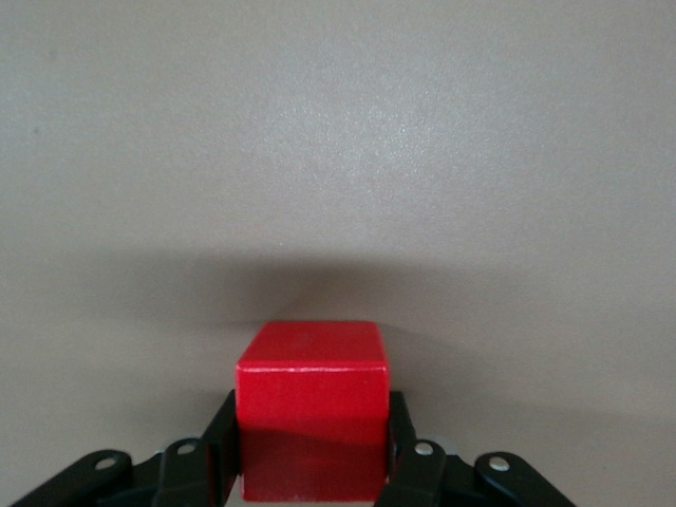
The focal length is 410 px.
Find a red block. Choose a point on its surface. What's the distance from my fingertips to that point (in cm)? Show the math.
Where the fingertips would meet: at (315, 412), depth ≈ 16.4 cm
Red block: at (313, 379), depth ≈ 12.9 cm
Forward = object depth - fingertip depth = 12.9 - 16.4 = -3.5 cm
Right of the fingertips ≈ 0.1 cm
Down from the fingertips ≈ -2.4 cm
Total distance = sqrt(forward^2 + right^2 + down^2) = sqrt((-3.5)^2 + 0.1^2 + (-2.4)^2) = 4.2 cm
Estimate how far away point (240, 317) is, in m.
0.167
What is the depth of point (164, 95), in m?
0.156
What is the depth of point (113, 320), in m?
0.168
